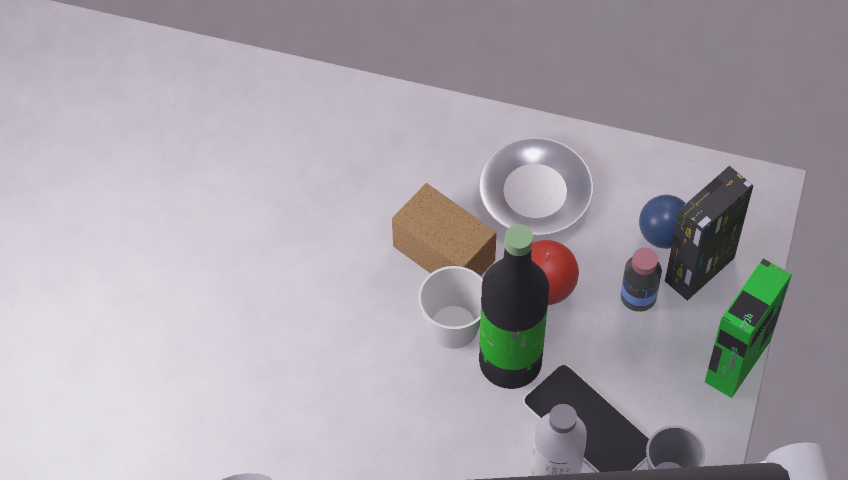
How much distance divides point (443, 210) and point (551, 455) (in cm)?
36.1

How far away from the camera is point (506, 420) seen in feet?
7.717

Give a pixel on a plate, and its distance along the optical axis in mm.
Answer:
(535,185), 2508 mm

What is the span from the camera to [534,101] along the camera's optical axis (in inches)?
141.00

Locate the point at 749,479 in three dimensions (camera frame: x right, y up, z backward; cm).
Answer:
(29.2, -21.5, -178.4)

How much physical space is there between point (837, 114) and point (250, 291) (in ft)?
4.922

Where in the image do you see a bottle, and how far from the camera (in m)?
(641, 280), 2.362 m

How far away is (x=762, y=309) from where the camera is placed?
2.233 meters

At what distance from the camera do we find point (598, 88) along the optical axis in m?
3.594

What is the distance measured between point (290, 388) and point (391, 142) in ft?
1.203

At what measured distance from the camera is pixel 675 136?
354.2 centimetres

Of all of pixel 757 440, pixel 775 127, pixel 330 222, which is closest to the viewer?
pixel 330 222

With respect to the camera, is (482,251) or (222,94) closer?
(482,251)

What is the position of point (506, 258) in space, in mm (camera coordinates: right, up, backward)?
(89, -20, -2156)

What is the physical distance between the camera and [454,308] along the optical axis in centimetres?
242.2

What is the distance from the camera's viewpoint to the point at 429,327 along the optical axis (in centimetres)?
236.7

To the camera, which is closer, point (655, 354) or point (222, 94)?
point (655, 354)

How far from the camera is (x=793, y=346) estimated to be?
3334 millimetres

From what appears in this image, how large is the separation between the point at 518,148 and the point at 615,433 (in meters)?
0.406
